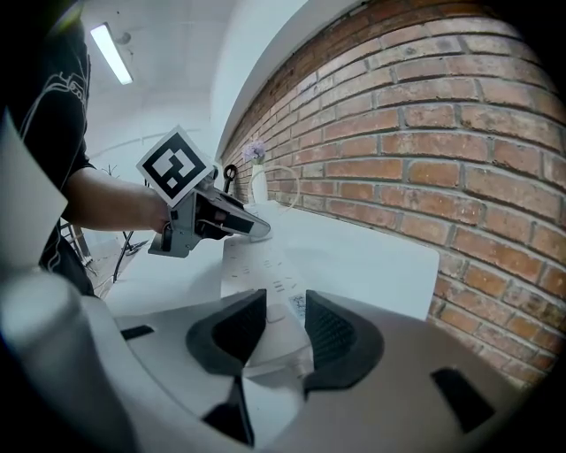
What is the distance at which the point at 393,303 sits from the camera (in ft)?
0.389

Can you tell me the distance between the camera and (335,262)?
21.7cm

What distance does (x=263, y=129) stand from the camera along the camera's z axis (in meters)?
0.710

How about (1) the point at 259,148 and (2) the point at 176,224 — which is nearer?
(2) the point at 176,224

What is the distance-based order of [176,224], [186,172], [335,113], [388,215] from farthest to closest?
[335,113], [388,215], [176,224], [186,172]

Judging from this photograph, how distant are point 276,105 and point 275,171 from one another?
0.352 metres

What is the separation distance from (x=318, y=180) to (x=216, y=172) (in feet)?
1.188

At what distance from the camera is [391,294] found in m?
0.133

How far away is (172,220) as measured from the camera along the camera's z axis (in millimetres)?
132

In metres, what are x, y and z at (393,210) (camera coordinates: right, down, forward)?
(0.263, -0.039, 0.263)

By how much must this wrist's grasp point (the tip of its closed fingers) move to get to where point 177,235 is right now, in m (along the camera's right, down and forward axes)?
(-0.136, -0.041, 0.045)

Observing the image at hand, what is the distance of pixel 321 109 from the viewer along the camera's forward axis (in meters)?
0.351

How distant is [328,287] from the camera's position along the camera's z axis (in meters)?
0.166

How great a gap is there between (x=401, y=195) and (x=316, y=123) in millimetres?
359

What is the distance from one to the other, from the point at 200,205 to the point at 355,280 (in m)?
0.235

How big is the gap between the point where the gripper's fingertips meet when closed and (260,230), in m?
0.115

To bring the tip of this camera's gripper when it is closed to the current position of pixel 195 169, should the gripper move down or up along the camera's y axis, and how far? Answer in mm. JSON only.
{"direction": "up", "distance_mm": 114}

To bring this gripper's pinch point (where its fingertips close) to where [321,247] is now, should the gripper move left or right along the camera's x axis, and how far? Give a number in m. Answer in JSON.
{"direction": "right", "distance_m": 0.085}

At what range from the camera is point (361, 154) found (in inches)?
11.73

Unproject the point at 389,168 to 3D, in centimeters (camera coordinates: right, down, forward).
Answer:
(24.6, -13.5, 24.7)

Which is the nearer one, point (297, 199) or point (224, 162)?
point (297, 199)

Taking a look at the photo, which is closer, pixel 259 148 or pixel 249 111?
pixel 259 148

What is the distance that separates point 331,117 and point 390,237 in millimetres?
389

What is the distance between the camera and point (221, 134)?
118.2 centimetres

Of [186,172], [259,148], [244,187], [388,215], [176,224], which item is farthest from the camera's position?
[244,187]

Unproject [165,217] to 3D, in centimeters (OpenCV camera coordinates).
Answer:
(-16.2, -1.3, 14.7)

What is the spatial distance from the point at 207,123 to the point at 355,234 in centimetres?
333.7
